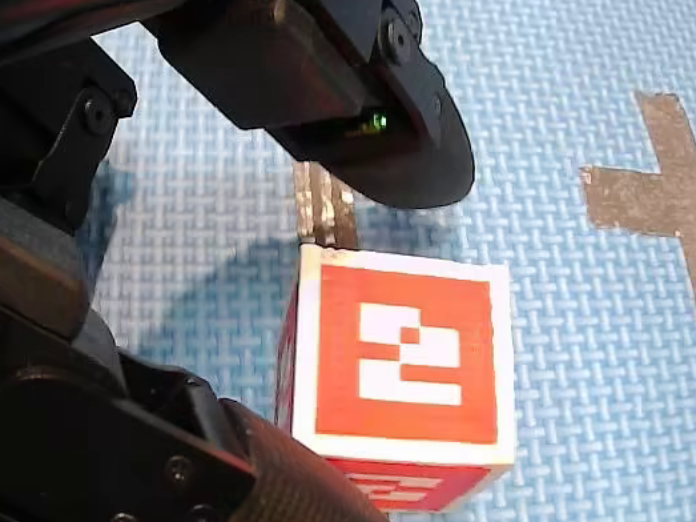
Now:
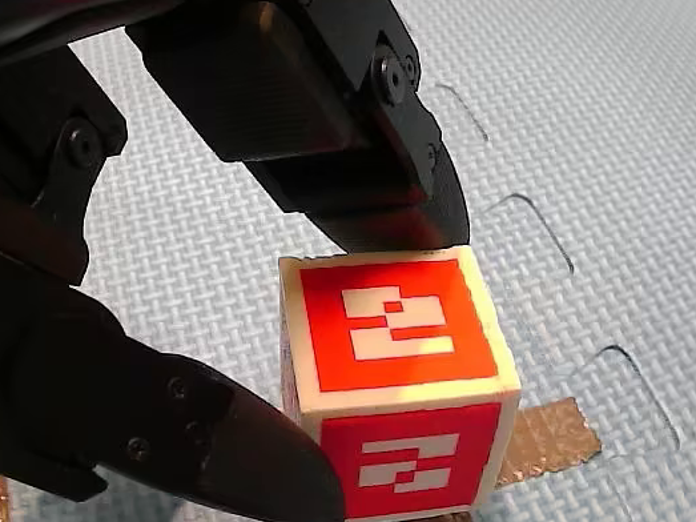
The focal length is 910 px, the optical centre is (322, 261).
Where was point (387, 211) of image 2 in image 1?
moved
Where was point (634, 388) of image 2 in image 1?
out of view
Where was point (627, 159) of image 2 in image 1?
out of view
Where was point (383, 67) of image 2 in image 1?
moved
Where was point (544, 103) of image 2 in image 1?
out of view
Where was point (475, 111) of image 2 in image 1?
out of view
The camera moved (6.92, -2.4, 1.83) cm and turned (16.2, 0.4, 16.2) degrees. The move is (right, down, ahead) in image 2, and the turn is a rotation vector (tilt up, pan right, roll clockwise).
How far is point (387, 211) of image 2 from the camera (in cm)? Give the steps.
Match in image 1: it moved, so can't triangulate
Depth by eye ≈ 14.1 cm
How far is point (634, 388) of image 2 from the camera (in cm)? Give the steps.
Match in image 1: out of view, so can't triangulate
Depth by eye ≈ 18.8 cm
